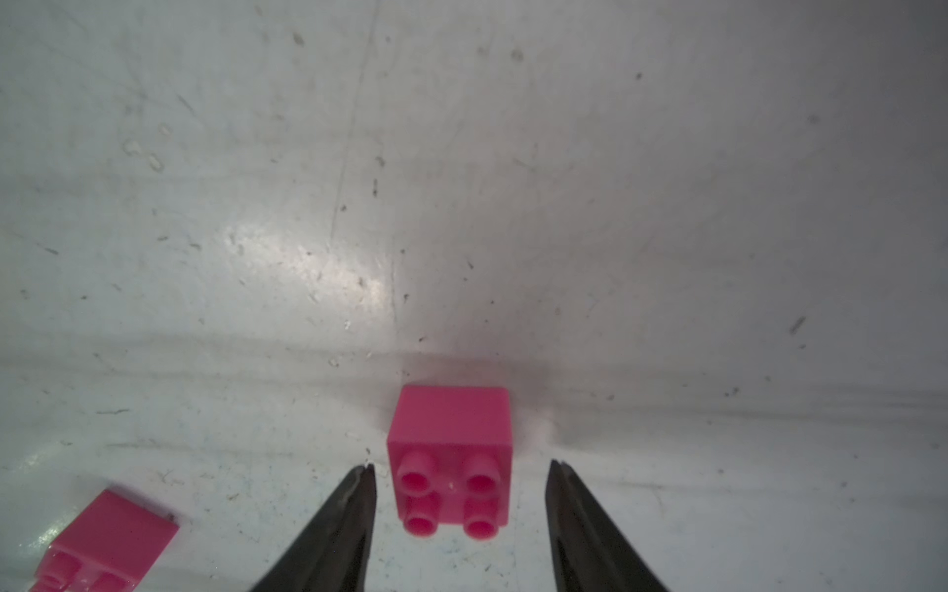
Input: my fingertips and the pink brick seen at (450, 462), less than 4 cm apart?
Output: Yes.
